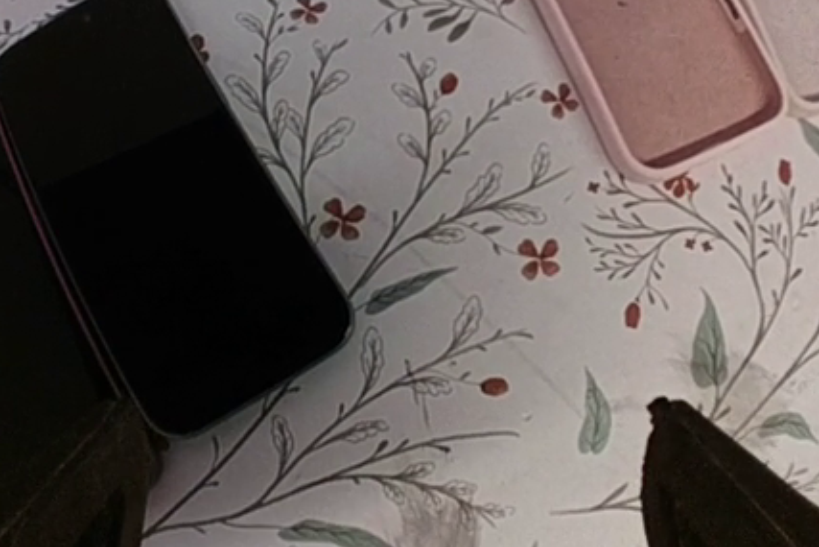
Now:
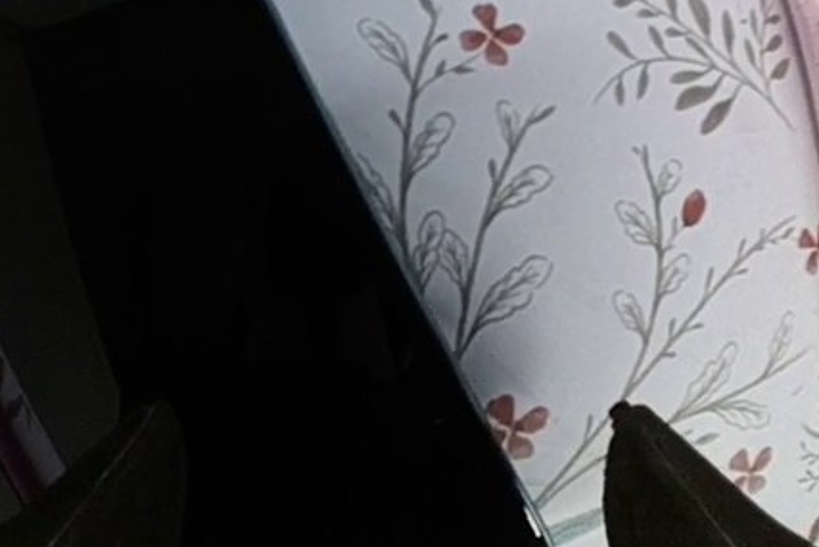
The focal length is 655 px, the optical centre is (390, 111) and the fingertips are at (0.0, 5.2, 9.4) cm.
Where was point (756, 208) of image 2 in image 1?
[499, 79]
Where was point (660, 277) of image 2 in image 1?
[430, 124]
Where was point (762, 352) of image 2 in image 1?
[525, 170]
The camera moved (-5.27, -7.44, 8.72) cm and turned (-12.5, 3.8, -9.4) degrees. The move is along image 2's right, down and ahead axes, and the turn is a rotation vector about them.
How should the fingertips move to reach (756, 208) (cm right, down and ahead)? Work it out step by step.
Same point in image 1: (499, 79)
Lens distortion: too large to triangulate
Depth ≈ 12.8 cm
Right of the camera ≈ 8.1 cm
Down from the camera ≈ 2.1 cm
From the fingertips = (right, down, depth) − fingertips = (8.1, 2.1, 12.8) − (0.0, 5.2, 9.4) = (8.1, -3.1, 3.4) cm
Between the fingers? no
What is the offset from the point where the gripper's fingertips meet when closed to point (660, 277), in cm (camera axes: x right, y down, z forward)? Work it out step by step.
Same point in image 1: (430, 124)
Lens distortion: noticeable, but triangulation still works here
Corrected for the turn = (430, 124) rotated by (12.5, -3.8, 9.4) degrees = (396, -17)
Parallax in y = -17 − 277 = -294 px
Pixels from centre = -17 − 111 = -128 px
Depth = (focal length × move down − pixels from centre × move ahead) ÷ parallax = (655 × (-7.44) − (-128) × 8.72) ÷ (-294) = (-4873.2 − (-1116.16)) ÷ (-294) = -3757.04 ÷ (-294) = 12.8 cm
Right of the camera ≈ 5.7 cm
Down from the camera ≈ 3.5 cm
From the fingertips = (right, down, depth) − fingertips = (5.7, 3.5, 12.8) − (0.0, 5.2, 9.4) = (5.7, -1.7, 3.4) cm
Between the fingers? no
